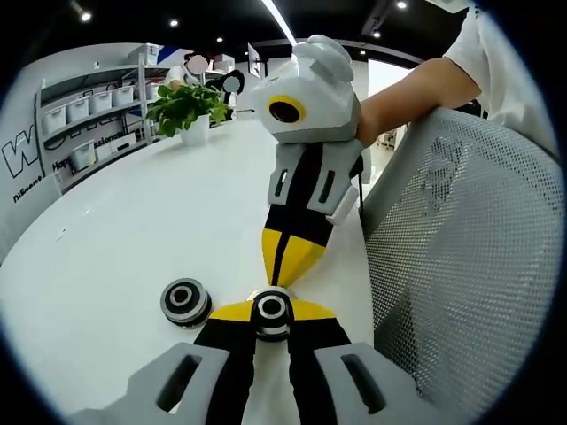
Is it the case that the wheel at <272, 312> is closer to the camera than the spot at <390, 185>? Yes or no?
Yes.
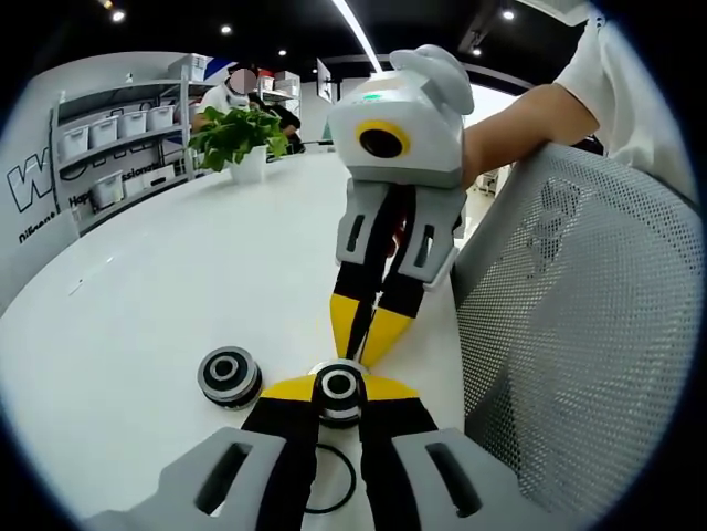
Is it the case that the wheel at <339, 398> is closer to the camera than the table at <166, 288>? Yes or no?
Yes.
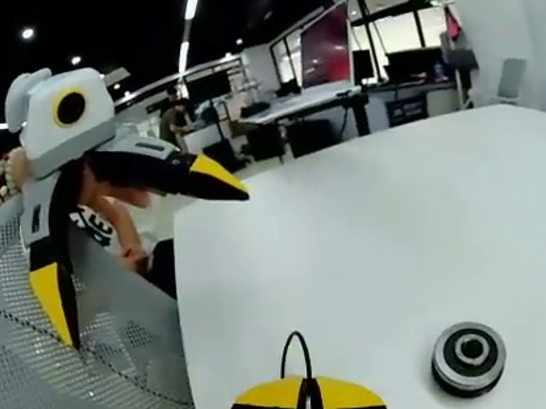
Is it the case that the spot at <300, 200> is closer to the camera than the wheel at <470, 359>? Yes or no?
No.
